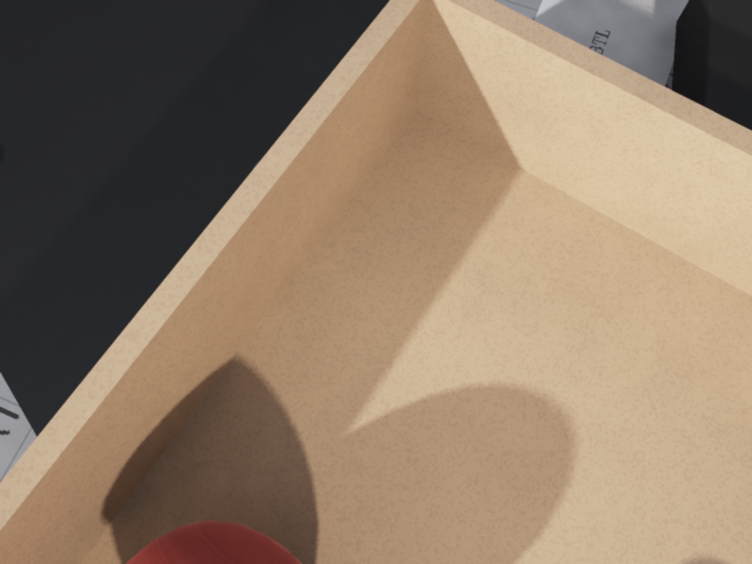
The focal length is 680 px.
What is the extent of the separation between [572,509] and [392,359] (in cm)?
8.4

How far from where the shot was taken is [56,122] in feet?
0.99

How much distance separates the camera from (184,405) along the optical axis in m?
0.24

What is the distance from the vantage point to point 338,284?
0.27 m

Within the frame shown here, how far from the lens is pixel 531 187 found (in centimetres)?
28.5

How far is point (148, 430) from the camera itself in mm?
226

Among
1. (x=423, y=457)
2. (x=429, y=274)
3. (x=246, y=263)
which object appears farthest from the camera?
(x=429, y=274)

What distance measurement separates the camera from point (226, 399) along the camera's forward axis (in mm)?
257

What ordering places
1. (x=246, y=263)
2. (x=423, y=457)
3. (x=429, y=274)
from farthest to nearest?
(x=429, y=274), (x=423, y=457), (x=246, y=263)

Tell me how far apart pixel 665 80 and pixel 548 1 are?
0.07m

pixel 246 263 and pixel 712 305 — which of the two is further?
pixel 712 305

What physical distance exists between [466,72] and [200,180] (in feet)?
0.40

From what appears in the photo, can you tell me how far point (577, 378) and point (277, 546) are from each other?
127 mm

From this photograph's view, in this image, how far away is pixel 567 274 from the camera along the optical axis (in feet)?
0.89

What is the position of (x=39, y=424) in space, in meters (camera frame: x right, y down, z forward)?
(-0.128, 0.054, 0.257)

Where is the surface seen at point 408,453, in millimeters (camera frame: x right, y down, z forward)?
(12, 63, 249)

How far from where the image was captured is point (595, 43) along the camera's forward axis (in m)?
0.31

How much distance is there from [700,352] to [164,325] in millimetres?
198

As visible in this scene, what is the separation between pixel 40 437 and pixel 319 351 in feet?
0.35

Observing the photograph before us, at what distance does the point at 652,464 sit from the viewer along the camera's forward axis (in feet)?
0.81

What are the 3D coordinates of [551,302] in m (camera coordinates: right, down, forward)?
(0.069, 0.008, 0.268)

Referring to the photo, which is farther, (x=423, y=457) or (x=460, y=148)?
(x=460, y=148)
